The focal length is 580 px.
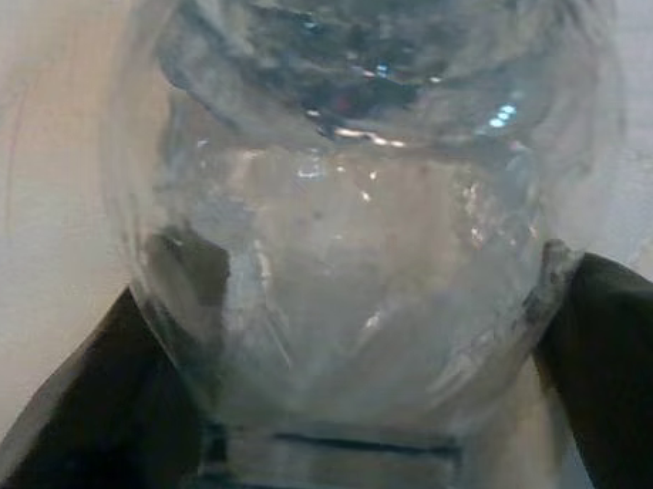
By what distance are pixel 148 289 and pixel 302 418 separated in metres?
0.03

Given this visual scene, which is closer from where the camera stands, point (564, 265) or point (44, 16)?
point (564, 265)

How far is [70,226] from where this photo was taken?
4.04 inches

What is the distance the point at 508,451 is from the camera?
0.09m

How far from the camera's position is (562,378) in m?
0.09

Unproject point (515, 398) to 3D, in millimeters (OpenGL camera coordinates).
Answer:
(29, -24, -89)

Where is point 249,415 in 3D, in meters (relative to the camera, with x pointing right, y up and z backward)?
(-0.010, -0.022, -0.074)

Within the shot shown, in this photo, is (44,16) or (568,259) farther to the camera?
(44,16)

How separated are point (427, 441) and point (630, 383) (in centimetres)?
2.7

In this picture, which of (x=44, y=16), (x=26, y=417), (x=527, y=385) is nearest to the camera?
(x=26, y=417)

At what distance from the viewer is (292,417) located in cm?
7.4

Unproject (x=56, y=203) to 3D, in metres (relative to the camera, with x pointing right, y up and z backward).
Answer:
(-0.049, 0.007, -0.104)

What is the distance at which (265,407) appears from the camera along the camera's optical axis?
7.4 cm

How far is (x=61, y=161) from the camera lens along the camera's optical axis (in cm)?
10.7

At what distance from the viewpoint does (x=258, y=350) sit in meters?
0.07

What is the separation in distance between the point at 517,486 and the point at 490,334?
25 millimetres

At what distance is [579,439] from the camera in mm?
82

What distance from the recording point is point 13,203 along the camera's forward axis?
0.10 m

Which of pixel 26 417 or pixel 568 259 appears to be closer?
pixel 26 417

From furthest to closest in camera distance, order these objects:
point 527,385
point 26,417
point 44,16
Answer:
1. point 44,16
2. point 527,385
3. point 26,417

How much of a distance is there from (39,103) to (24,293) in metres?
0.04
